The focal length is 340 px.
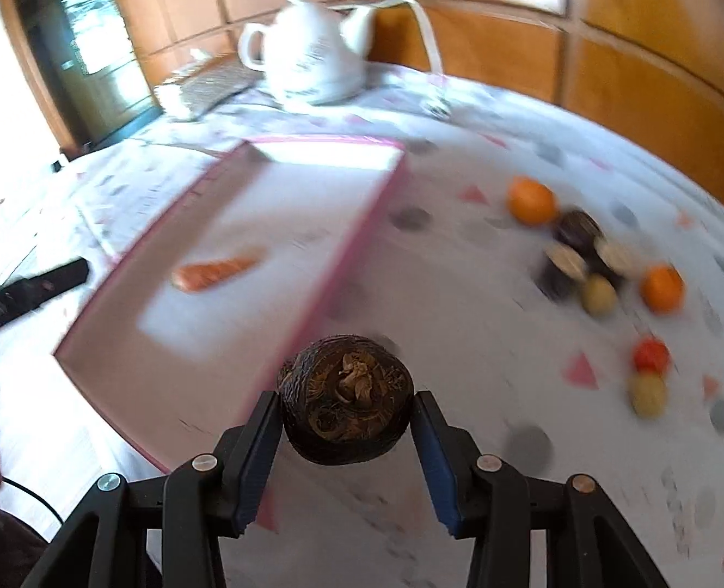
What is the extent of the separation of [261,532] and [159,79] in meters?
1.573

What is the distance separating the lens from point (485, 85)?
380mm

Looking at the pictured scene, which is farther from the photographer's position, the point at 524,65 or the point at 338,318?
the point at 524,65

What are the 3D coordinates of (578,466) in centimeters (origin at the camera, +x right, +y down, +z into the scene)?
(11.9, 9.1, 13.6)

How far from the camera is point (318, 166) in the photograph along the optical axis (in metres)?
0.315

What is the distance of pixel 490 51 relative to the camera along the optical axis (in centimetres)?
35.1

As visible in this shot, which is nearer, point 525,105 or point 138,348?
point 138,348

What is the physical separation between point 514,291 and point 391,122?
0.790 feet

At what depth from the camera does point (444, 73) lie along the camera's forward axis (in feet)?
1.390

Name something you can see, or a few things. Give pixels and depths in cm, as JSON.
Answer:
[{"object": "dark brown fruit", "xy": [346, 404], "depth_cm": 10.0}]

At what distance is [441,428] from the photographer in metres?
0.090

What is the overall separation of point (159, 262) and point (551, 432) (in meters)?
0.321

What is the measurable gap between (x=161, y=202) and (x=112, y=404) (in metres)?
0.255

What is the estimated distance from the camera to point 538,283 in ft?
0.690

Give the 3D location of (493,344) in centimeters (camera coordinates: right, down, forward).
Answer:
(7.8, 2.9, 18.7)

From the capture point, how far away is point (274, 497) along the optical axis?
14.2 centimetres

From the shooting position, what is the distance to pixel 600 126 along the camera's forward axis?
12.20 inches

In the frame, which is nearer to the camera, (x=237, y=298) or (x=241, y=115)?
(x=237, y=298)
